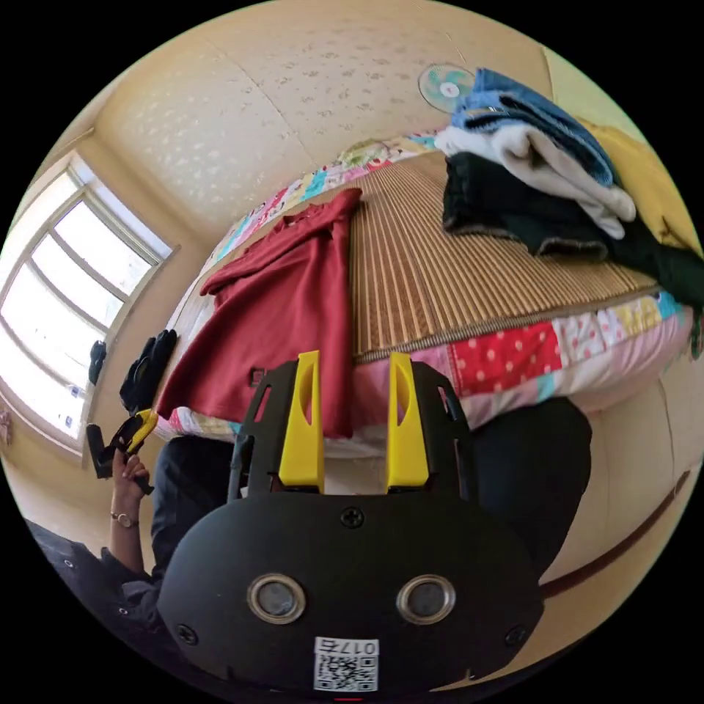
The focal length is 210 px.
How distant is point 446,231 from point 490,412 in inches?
10.20

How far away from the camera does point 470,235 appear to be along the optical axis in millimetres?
248

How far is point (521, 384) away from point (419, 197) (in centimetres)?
44.0

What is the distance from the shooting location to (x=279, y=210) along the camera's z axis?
85.6cm

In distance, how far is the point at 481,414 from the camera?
181 mm

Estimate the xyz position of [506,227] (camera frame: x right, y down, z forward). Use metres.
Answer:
(0.221, -0.188, 0.212)

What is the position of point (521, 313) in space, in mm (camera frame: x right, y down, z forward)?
(165, -44, 159)

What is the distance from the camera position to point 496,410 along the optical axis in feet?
0.568

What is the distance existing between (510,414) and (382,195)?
22.70 inches

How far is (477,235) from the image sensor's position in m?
0.241

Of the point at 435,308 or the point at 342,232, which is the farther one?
the point at 342,232

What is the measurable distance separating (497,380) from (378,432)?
12.5 cm

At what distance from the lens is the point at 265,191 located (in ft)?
4.033

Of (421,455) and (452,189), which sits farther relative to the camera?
(452,189)

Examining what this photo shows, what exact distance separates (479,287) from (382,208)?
13.58 inches

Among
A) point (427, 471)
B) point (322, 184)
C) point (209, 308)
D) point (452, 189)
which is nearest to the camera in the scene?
point (427, 471)

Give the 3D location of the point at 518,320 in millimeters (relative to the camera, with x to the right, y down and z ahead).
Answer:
(161, -36, 160)

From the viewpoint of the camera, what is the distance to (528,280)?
17.4 centimetres

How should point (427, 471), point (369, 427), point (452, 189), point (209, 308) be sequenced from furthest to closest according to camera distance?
point (209, 308) > point (452, 189) > point (369, 427) > point (427, 471)

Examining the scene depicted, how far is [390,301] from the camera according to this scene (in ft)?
0.808

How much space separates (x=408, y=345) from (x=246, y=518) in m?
0.192

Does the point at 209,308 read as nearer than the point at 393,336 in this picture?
No

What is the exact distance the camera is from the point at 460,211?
9.09 inches
